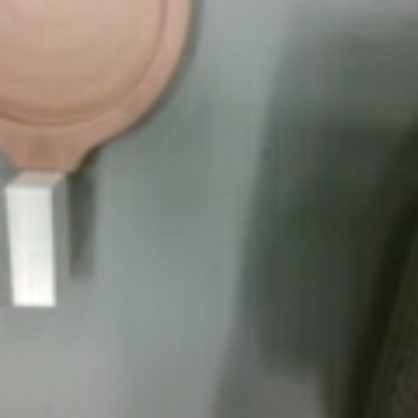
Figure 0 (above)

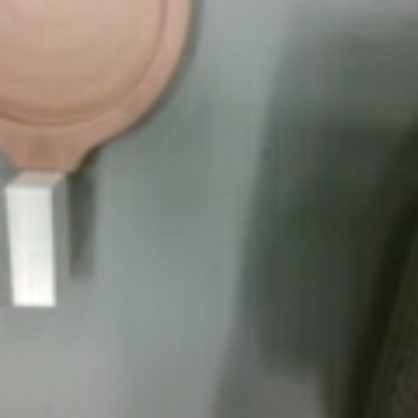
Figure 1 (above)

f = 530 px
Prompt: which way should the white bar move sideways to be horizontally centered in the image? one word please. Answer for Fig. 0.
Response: right

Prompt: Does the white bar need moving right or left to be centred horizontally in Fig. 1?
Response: right

